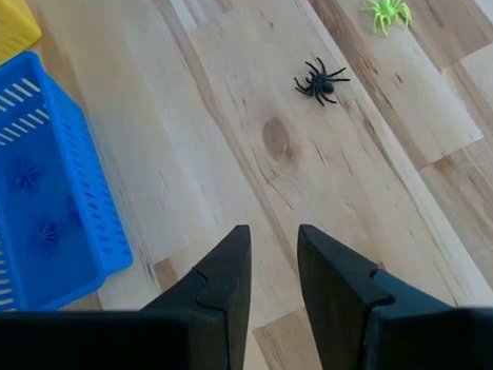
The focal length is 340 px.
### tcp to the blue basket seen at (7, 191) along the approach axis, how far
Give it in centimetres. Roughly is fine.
Roughly 14 centimetres.

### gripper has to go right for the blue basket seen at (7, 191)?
no

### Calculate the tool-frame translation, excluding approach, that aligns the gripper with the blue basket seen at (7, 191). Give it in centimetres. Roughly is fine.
19 centimetres to the left, then 4 centimetres down.

